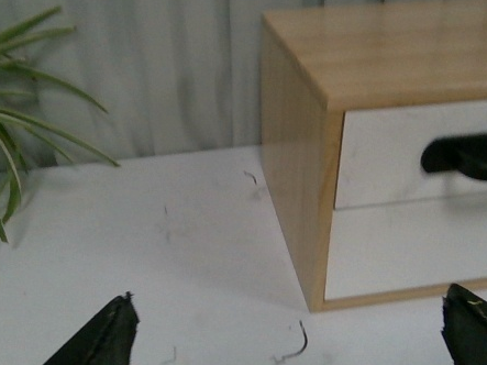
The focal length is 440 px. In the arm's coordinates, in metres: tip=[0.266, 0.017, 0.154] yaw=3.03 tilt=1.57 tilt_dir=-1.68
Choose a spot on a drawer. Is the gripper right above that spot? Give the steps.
Drawer: at (378, 151)
Going straight down, the gripper lands: below the image
Gap right in the image ≈ 0.090 m
Gap up in the image ≈ 0.200 m
Image right, in the arm's axes = (cos(yaw), sin(yaw)) = (cos(3.03), sin(3.03)) = (-0.994, 0.111)
Image up, in the arm's axes = (-sin(yaw), cos(yaw)) = (-0.111, -0.994)
Move = gap right × image right + gap up × image up = 0.090 × (-0.994, 0.111) + 0.200 × (-0.111, -0.994) = (-0.112, -0.189) m
Target = tip + move = (0.266, 0.017) + (-0.112, -0.189) = (0.154, -0.172) m
Length of the move = √((-0.112)² + (-0.189)²) = 0.220 m
Lined up (within 0.02 m)? 0.220 ≥ 0.02, so no
